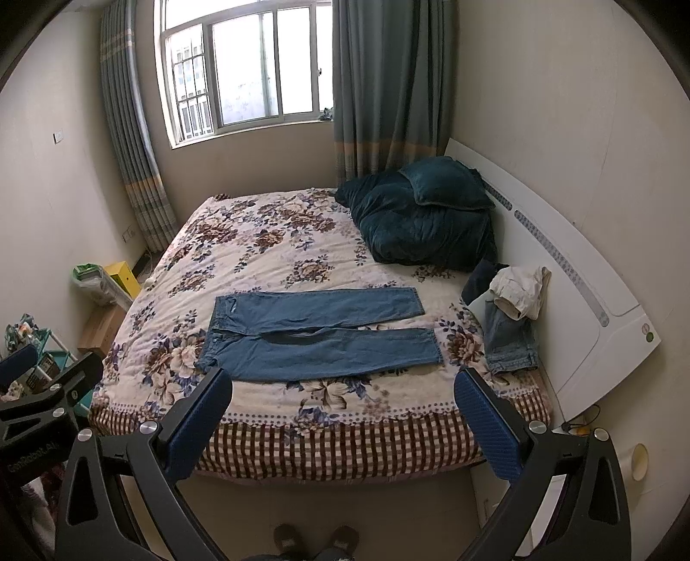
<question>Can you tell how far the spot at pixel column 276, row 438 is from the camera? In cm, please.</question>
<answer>67.1 centimetres</answer>
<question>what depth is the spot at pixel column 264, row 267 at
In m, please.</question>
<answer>1.223 metres</answer>
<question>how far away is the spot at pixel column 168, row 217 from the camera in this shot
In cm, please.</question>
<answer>198.5 centimetres</answer>
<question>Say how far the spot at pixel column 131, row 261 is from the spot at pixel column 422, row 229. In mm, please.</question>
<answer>2458 millimetres</answer>
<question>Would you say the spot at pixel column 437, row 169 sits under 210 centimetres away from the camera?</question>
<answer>Yes</answer>
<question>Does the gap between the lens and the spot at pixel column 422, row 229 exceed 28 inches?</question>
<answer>Yes</answer>
